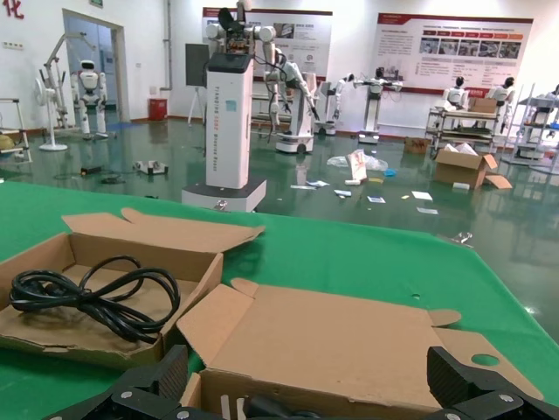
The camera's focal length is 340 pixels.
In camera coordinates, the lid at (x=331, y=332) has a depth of 38.5 centimeters.
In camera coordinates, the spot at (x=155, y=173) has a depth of 403.7 centimeters.
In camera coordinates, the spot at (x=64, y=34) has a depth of 514.7 centimeters.
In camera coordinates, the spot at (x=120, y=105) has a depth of 655.2 centimeters.
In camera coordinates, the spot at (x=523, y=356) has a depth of 40.7 centimeters.
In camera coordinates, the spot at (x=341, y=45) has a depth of 666.1 centimeters.
